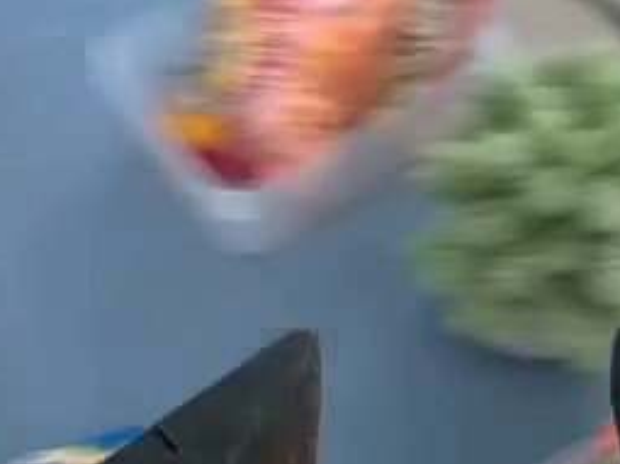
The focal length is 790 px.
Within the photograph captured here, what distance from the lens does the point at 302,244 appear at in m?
0.42

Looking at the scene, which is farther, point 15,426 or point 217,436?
point 15,426

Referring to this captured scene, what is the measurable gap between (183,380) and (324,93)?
15.5 centimetres

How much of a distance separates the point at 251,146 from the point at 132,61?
0.334ft

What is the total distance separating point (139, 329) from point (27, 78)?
184mm

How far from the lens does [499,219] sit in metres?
0.30

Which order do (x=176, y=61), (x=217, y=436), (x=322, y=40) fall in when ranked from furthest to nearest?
(x=176, y=61) > (x=322, y=40) > (x=217, y=436)

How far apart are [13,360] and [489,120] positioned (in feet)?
0.80

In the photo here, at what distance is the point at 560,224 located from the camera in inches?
11.42

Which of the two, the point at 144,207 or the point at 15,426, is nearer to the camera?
the point at 15,426

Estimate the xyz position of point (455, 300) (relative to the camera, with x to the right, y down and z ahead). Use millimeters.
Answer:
(60, 28, 323)

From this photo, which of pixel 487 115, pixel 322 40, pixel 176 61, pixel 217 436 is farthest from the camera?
pixel 176 61

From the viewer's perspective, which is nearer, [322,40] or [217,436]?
[217,436]

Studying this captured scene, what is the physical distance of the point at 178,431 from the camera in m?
0.08

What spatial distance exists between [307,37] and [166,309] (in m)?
0.15

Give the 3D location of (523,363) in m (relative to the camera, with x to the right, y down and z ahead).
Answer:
(0.106, 0.065, 0.382)

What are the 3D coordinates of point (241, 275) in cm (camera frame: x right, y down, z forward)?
(-3.3, 2.2, 41.3)

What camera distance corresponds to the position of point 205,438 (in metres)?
0.07

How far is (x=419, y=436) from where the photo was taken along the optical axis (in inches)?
14.31

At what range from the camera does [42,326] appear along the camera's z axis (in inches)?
15.67

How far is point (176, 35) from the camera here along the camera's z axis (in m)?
0.46

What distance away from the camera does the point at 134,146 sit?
0.46m

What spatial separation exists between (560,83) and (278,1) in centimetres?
14.8
